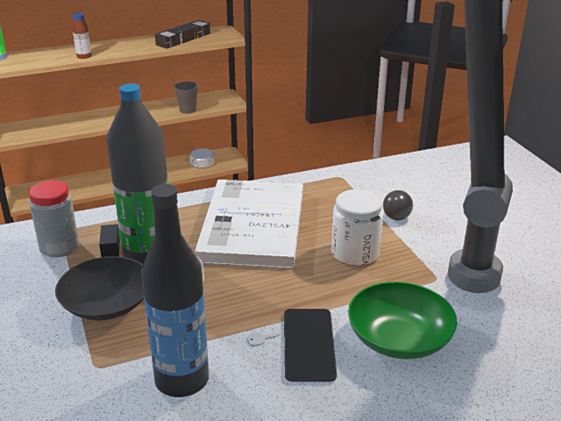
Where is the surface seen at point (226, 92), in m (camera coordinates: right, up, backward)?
(-0.181, 0.396, -2.425)

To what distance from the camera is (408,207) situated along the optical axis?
4.311ft

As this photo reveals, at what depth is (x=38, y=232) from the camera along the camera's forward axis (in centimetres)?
121.8

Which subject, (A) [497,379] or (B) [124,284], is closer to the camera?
(A) [497,379]

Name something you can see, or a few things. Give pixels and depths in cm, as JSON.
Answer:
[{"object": "bottle", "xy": [135, 171], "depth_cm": 110.7}, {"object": "ball", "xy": [398, 204], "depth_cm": 131.0}]

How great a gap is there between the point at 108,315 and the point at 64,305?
70mm

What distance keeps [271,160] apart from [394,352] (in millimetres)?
2029

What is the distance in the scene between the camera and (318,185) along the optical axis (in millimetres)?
1455

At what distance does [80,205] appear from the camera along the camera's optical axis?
267.1cm

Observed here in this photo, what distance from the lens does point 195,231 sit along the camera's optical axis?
131.4cm

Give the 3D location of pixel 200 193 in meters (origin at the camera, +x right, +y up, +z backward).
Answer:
(-0.159, 0.034, -1.428)

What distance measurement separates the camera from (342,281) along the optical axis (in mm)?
1189

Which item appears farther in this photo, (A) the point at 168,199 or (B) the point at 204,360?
(B) the point at 204,360

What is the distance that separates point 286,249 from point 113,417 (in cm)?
41.6

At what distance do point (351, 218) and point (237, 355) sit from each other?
0.297m

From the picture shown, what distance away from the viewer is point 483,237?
112.3 cm

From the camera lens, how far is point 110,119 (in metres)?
2.240

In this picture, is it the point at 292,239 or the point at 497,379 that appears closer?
the point at 497,379
